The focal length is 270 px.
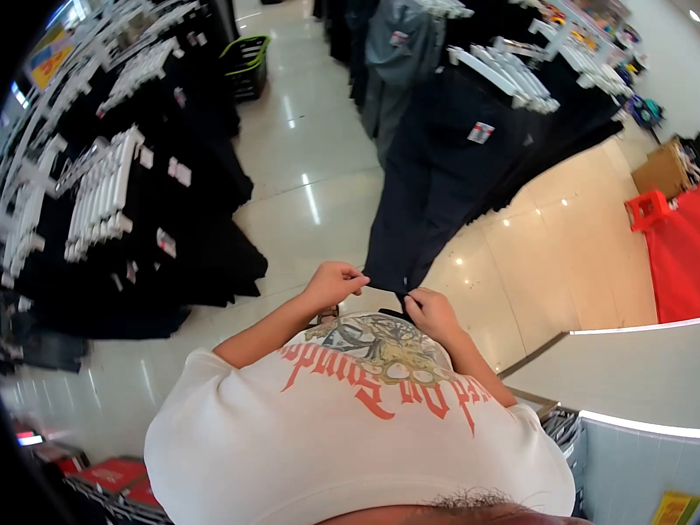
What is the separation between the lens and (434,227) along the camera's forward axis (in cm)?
77.4

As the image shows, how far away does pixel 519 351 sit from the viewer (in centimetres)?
144.8

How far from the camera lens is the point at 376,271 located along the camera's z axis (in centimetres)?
63.7

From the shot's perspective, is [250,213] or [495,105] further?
[250,213]

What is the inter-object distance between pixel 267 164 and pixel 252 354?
159.4 cm

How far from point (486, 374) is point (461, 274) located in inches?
48.39

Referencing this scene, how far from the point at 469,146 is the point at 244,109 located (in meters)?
1.974

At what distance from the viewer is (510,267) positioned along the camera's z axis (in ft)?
5.195

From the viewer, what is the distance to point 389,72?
986 millimetres

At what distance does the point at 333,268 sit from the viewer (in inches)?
20.36

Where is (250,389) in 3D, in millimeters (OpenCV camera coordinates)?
(-91, 112, 207)

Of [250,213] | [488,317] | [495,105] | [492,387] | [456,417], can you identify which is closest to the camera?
[456,417]

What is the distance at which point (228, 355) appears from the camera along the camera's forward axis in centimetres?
39.2

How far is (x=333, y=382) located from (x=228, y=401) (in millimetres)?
99

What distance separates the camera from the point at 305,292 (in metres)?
0.486

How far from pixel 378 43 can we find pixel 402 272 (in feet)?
3.552

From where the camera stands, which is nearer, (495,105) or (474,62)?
(474,62)

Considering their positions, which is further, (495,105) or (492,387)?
(495,105)

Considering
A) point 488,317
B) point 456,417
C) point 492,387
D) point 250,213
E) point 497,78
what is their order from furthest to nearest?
point 250,213 → point 488,317 → point 497,78 → point 492,387 → point 456,417

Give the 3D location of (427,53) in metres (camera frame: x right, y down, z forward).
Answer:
(0.278, -0.834, 0.786)

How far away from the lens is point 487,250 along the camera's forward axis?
160.1 centimetres

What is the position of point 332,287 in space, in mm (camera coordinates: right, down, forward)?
(-33, 45, 480)

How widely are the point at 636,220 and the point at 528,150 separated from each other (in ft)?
9.926
